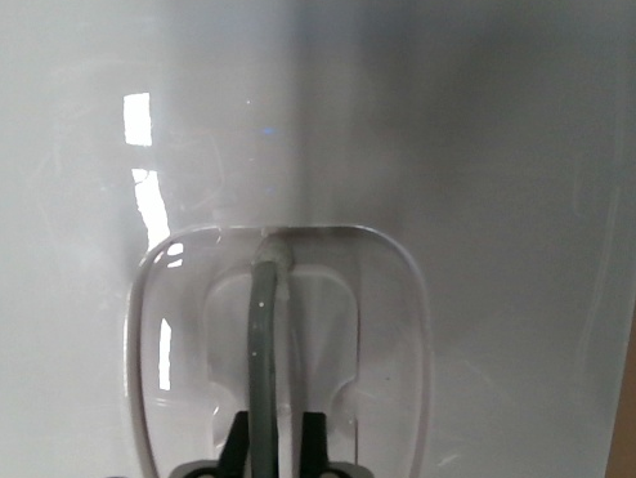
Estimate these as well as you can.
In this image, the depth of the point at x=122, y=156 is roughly 147mm.
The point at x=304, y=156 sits 149mm from the camera.
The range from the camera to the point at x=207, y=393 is 169mm.
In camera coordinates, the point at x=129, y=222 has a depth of 151mm.
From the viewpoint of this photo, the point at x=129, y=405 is 166mm away.
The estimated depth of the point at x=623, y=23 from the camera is 147mm.
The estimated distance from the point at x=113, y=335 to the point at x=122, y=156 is 58mm.
